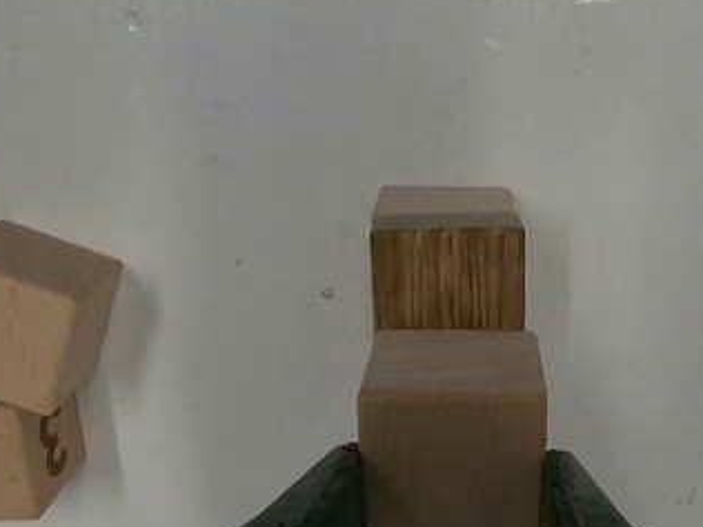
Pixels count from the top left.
Estimate how far from the lens the spot at pixel <641, 167> is. Around 202 mm
Give the depth of the spot at pixel <552, 143> relative to the camera. Around 203 mm
Which is closest to the camera between the spot at pixel <401, 256> and the spot at pixel <119, 70>? The spot at pixel <401, 256>
How long would a straight line from the spot at pixel <401, 256> to the spot at pixel <159, 256> be? Around 76 mm
Is the spot at pixel <294, 7> less than 300 mm out from the lens? Yes or no? Yes
How far is the spot at pixel <159, 256> from me, looking through this camera? Around 221 mm
